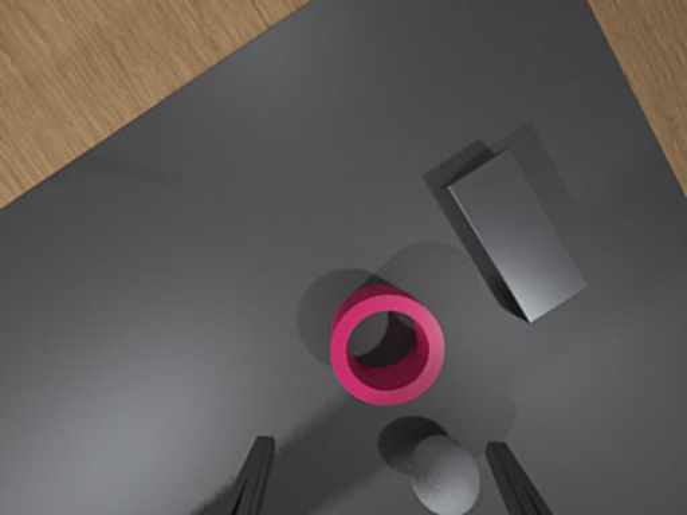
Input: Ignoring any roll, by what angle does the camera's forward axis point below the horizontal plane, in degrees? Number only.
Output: 84
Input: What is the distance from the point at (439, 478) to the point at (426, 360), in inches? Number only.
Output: 4.2
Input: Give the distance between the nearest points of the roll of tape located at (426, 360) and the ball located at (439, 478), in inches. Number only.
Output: 2.4
